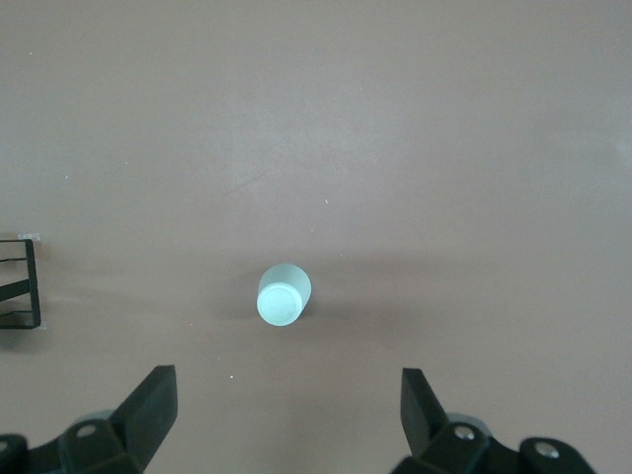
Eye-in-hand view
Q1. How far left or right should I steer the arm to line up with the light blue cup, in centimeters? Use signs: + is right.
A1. -2.9

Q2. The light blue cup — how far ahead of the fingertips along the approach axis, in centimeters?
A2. 30.4

